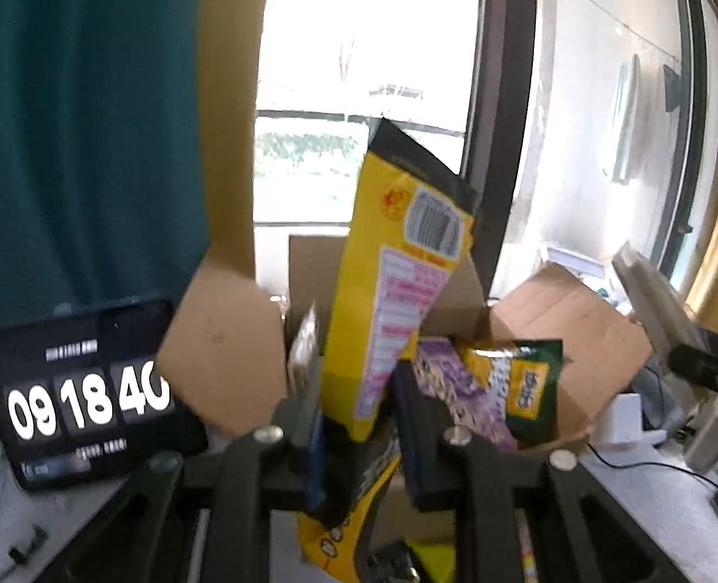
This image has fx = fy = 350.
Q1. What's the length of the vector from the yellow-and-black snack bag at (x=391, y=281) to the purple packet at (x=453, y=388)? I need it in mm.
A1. 300 mm.

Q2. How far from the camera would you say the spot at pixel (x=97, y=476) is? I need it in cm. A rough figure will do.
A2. 24 cm.

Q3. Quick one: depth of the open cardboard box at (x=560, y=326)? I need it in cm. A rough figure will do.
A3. 36 cm.

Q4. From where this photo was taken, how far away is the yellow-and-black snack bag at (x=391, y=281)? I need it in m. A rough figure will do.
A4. 0.09 m.

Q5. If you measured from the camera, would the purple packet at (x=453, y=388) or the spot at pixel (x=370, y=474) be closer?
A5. The spot at pixel (x=370, y=474).

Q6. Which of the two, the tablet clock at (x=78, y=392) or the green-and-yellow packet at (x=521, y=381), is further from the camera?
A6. The green-and-yellow packet.

